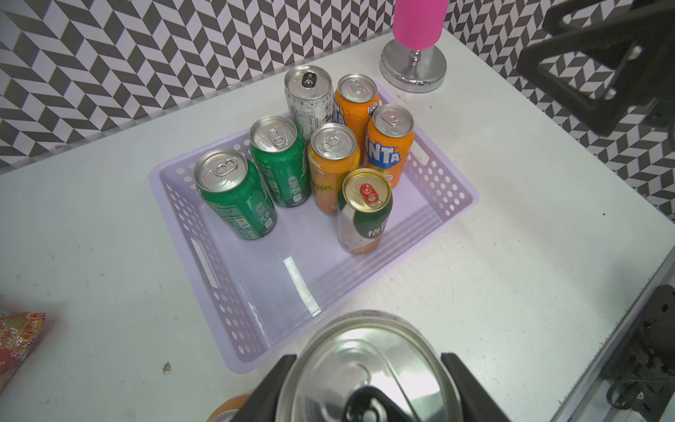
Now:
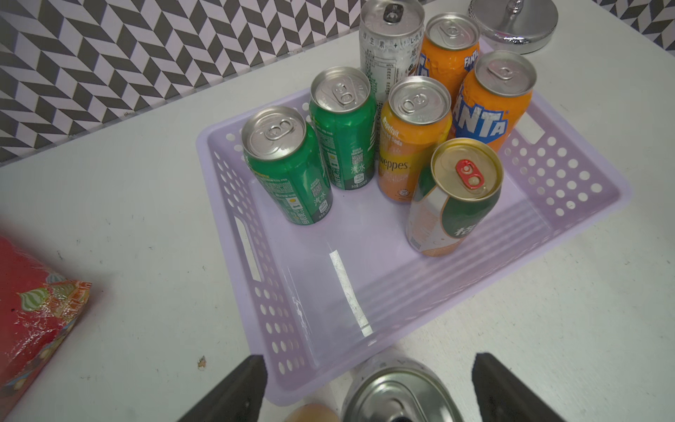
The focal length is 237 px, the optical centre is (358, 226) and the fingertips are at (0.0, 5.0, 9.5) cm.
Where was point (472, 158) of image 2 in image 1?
[370, 182]
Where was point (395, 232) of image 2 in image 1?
[331, 238]
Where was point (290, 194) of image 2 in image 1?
[238, 216]
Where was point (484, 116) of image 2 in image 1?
[383, 150]
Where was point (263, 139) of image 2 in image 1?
[212, 176]
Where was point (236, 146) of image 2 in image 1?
[186, 178]
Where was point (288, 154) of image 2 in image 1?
[235, 186]
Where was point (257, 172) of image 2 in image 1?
[209, 201]
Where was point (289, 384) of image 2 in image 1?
[248, 359]
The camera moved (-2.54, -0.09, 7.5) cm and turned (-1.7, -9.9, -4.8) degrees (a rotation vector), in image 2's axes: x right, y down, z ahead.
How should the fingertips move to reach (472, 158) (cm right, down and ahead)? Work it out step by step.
Match in image 1: (370, 182)
Lens distortion: small
Without the rotation = (370, 182) rotated by (1.7, 9.9, 4.8) degrees = (416, 176)
Parallax in x = 416 - 472 = -56 px
Pixels from centre = 416 - 358 = 58 px
Depth = (focal length * move right - pixels from centre * move ahead) / parallax = (237 * (-2.54) - 58 * 7.5) / (-56) = (-601.98 - 435) / (-56) = -1036.98 / (-56) = 18.5 cm
Right of the camera: about 8.9 cm
Down from the camera: about -5.1 cm
Offset = (right, down, depth) - fingertips = (8.9, -5.1, 18.5) - (0.0, 5.0, 9.5) = (8.9, -10.1, 9.0) cm
Would the fingertips close on that exact spot? no
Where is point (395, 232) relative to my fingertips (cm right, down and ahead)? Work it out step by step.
Match in image 1: (331, 238)
Lens distortion: small
Without the rotation = (331, 238) rotated by (1.7, 9.9, 4.8) degrees = (371, 230)
Parallax in x = 371 - 395 = -24 px
Pixels from centre = 371 - 358 = 13 px
Depth = (focal length * move right - pixels from centre * move ahead) / parallax = (237 * (-2.54) - 13 * 7.5) / (-24) = (-601.98 - 97.5) / (-24) = -699.48 / (-24) = 29.1 cm
Right of the camera = (x - centre x) * depth / focal length = (395 - 358) * 29.1 / 237 = 4.5 cm
Down from the camera = (y - centre y) * depth / focal length = (232 - 226) * 29.1 / 237 = 0.7 cm
Offset = (right, down, depth) - fingertips = (4.5, 0.7, 29.1) - (0.0, 5.0, 9.5) = (4.5, -4.3, 19.6) cm
Would the fingertips close on that exact spot? no
